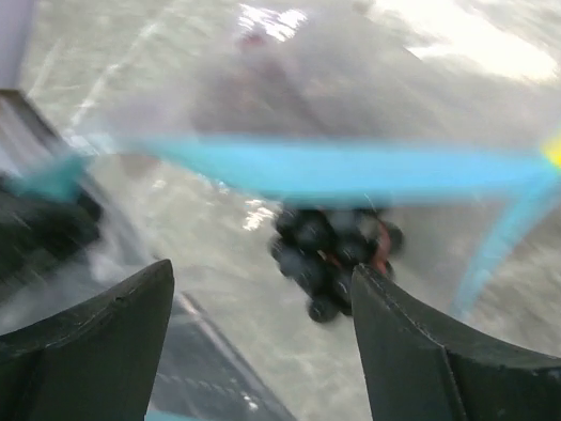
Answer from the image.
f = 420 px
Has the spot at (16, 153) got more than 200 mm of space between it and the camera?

yes

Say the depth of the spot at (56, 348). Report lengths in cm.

7.3 cm

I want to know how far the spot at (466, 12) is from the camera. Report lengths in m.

0.241 m

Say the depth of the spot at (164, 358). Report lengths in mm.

426 mm

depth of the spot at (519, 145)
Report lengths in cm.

23.5 cm

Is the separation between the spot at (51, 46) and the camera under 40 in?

yes

